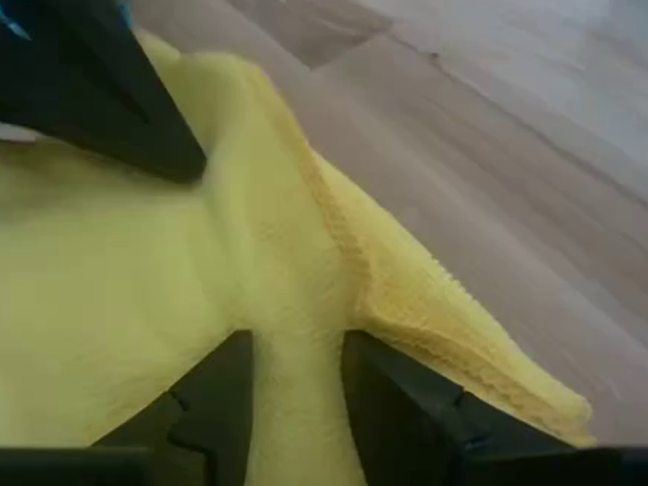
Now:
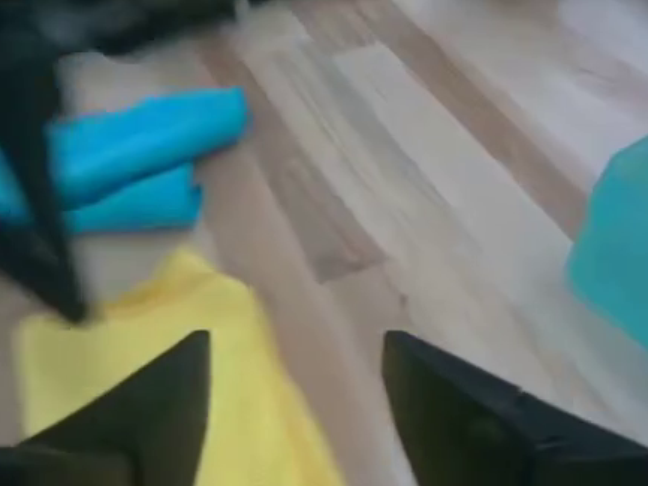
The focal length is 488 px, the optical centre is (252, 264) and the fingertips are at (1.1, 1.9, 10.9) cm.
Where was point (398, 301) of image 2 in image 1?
[427, 59]
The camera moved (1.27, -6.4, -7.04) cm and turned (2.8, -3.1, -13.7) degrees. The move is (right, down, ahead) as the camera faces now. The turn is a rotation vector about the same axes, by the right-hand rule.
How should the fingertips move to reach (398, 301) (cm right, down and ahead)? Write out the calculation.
Match in image 1: (427, 59)
Lens distortion: small
Without the rotation = (427, 59) rotated by (-2.8, 3.1, 13.7) degrees = (495, 132)
Parallax in y = 132 - 301 = -169 px
Pixels from centre = 132 - 264 = -132 px
Depth = (focal length * move down - pixels from centre * move ahead) / parallax = (488 * (-6.4) - (-132) * (-7.04)) / (-169) = (-3123.2 - 929.28) / (-169) = -4052.48 / (-169) = 24.0 cm
Right of the camera = (x - centre x) * depth / focal length = (398 - 252) * 24.0 / 488 = 7.2 cm
Down from the camera = (y - centre y) * depth / focal length = (301 - 264) * 24.0 / 488 = 1.8 cm
Offset = (right, down, depth) - fingertips = (7.2, 1.8, 24.0) - (1.1, 1.9, 10.9) = (6.1, -0.1, 13.1) cm
Would the fingertips close on that exact spot? no
